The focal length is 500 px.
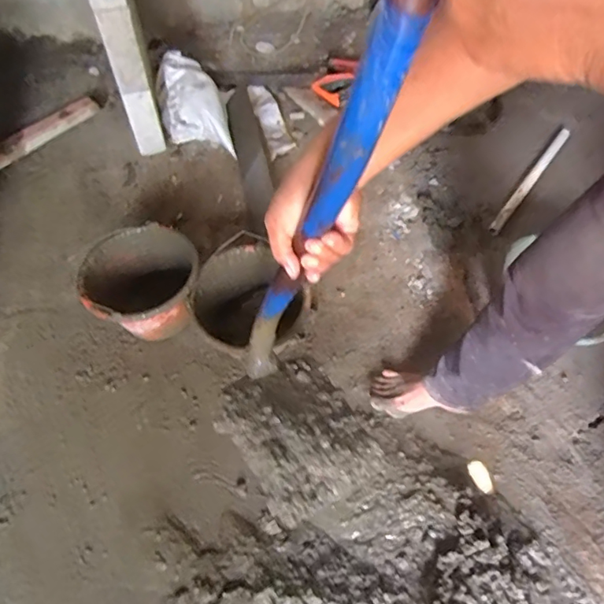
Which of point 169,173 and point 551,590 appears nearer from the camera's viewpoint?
point 551,590

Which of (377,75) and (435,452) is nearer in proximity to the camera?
(377,75)

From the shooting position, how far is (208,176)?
53.07 inches

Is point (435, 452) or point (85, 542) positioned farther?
point (435, 452)

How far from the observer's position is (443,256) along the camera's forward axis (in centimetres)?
121.4

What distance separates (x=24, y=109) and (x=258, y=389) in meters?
1.357

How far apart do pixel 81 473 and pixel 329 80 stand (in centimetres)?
117.6

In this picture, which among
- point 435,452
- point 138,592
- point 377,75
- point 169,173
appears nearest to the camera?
point 377,75

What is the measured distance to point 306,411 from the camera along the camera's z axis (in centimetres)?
74.8

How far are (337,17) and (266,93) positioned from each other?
18.06 inches

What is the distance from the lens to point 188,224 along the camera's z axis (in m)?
1.265

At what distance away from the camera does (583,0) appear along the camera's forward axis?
18.8cm

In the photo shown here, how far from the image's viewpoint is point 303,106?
1.425m

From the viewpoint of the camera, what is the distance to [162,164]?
4.515 feet

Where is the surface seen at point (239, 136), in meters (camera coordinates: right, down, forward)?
(-0.173, -0.453, 1.387)

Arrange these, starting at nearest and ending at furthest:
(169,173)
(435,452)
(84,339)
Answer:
(435,452) → (84,339) → (169,173)

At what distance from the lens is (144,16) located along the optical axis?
1.535 metres

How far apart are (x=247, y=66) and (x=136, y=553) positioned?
1.362 metres

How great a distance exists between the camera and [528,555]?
2.821 feet

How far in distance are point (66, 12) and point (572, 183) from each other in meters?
1.563

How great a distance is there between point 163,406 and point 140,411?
0.044m

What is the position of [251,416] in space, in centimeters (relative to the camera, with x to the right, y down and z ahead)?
(-7.5, 17.0, 74.9)

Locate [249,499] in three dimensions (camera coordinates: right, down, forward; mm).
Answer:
(-96, 361, 922)
